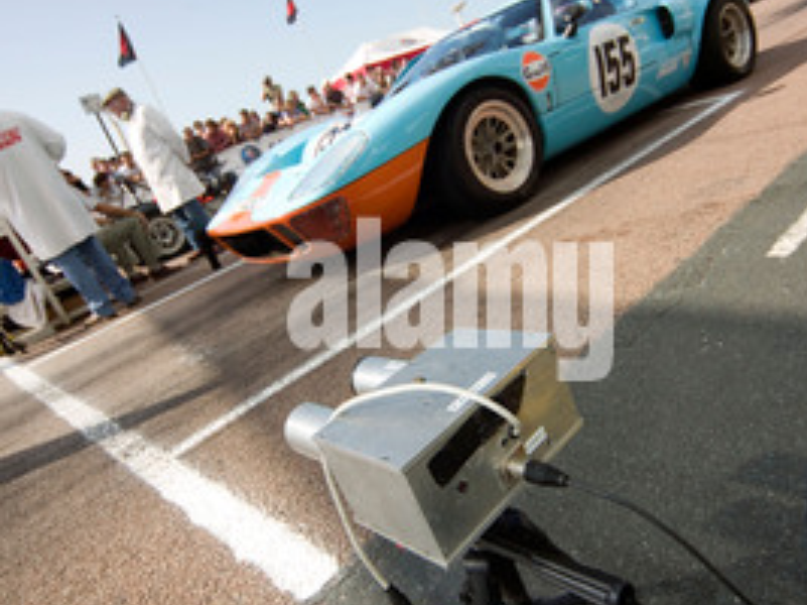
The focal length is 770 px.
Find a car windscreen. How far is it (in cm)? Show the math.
Pixel: (482, 40)
Edges: (394, 89), (542, 10)
Apparent size = sqrt((542 - 394)**2 + (89 - 10)**2) = 168 px
Real size ~ 107.4 cm
Distance from the camera = focal length * real size / apparent size = 770 * 107.4 / 168 = 492.2 cm
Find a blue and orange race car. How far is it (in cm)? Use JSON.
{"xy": [494, 110], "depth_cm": 431.1}
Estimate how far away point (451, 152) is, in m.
4.17
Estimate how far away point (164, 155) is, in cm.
614.6
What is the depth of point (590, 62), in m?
4.74
